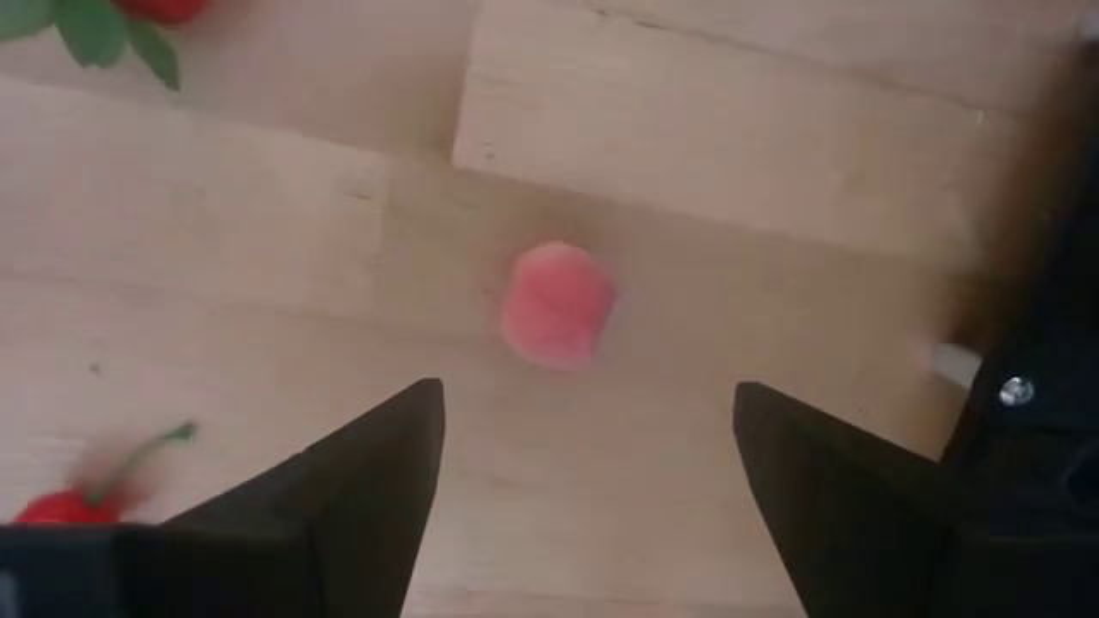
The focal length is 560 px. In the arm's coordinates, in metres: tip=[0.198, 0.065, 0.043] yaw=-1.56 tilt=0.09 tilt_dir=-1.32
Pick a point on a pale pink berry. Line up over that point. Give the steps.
Pale pink berry: at (558, 308)
Going straight down, the gripper lands at: (574, 317)
Offset right in the image ≈ -0.004 m
Offset up in the image ≈ 0.003 m
Image right, in the arm's axes = (cos(yaw), sin(yaw)) = (cos(-1.56), sin(-1.56)) = (0.011, -1.000)
Image up, in the arm's axes = (-sin(yaw), cos(yaw)) = (1.000, 0.011)
Move = offset right * image right + offset up * image up = -0.004 * (0.011, -1.000) + 0.003 * (1.000, 0.011) = (0.003, 0.004) m
New position = tip + move = (0.198, 0.065) + (0.003, 0.004) = (0.201, 0.069) m
Length of the move = sqrt(0.003^2 + 0.004^2) = 0.005 m
Already lined up (within 0.02 m)? 0.005 < 0.02, so yes
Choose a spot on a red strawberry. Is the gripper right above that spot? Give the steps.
Red strawberry: at (71, 503)
Going straight down, the gripper lands at: (574, 317)
Offset right in the image ≈ -0.147 m
Offset up in the image ≈ -0.052 m
Image right, in the arm's axes = (cos(yaw), sin(yaw)) = (cos(-1.56), sin(-1.56)) = (0.011, -1.000)
Image up, in the arm's axes = (-sin(yaw), cos(yaw)) = (1.000, 0.011)
Move = offset right * image right + offset up * image up = -0.147 * (0.011, -1.000) + (-0.052) * (1.000, 0.011) = (-0.054, 0.146) m
New position = tip + move = (0.198, 0.065) + (-0.054, 0.146) = (0.144, 0.211) m
Length of the move = sqrt((-0.054)^2 + 0.146^2) = 0.156 m
Lined up (within 0.02 m)? 0.156 >= 0.02, so no
